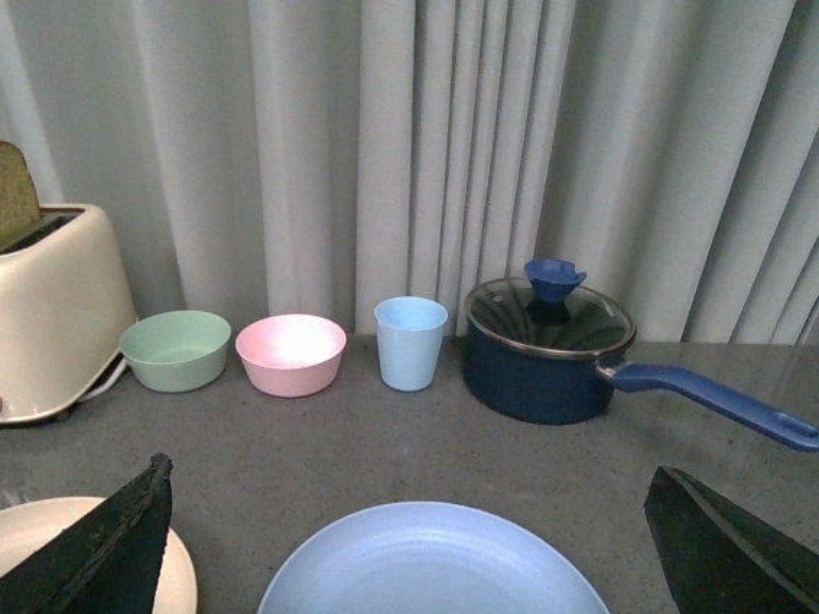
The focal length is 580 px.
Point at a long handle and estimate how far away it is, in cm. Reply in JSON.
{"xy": [711, 400], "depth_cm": 45.1}
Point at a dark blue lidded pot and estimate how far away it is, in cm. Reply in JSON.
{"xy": [548, 348], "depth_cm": 52.0}
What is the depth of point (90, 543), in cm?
7.6
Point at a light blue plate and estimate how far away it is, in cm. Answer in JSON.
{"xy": [442, 608], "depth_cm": 38.2}
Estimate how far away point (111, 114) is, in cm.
61.9
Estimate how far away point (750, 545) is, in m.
0.077
